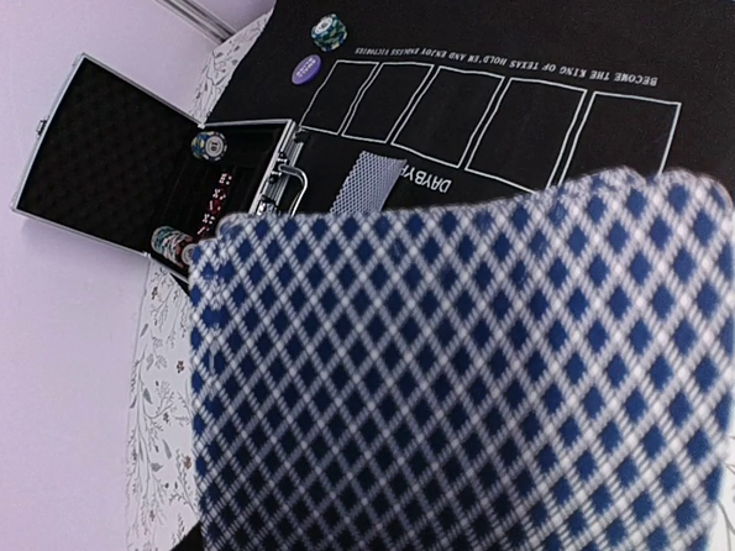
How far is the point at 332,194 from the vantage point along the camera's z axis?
0.394m

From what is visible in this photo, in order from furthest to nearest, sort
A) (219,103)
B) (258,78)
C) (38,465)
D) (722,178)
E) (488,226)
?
(219,103) → (258,78) → (38,465) → (722,178) → (488,226)

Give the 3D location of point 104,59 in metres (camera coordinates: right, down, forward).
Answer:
(-0.430, -0.352, 0.534)

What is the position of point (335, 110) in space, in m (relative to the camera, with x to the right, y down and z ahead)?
(-0.035, -0.178, 0.430)

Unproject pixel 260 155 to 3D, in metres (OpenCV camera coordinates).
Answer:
(-0.124, -0.139, 0.464)

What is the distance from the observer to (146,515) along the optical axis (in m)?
0.451

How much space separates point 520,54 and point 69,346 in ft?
2.064

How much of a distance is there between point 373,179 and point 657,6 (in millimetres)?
292

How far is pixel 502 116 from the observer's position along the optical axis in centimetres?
31.0

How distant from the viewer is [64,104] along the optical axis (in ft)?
1.236

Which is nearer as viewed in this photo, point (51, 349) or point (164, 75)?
point (51, 349)

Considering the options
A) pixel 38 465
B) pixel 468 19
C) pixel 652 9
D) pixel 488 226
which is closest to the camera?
pixel 488 226

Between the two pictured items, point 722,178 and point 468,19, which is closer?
point 722,178

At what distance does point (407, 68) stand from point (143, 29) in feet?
1.789

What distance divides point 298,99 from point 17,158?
40.0cm

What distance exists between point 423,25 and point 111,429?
2.156 ft

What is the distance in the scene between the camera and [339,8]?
1.622ft

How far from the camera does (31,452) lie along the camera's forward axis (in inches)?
15.44

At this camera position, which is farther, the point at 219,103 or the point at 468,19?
the point at 219,103

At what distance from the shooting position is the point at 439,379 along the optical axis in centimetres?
4.7

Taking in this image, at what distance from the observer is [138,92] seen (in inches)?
17.70

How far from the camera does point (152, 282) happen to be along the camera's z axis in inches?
22.55

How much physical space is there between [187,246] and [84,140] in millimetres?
190
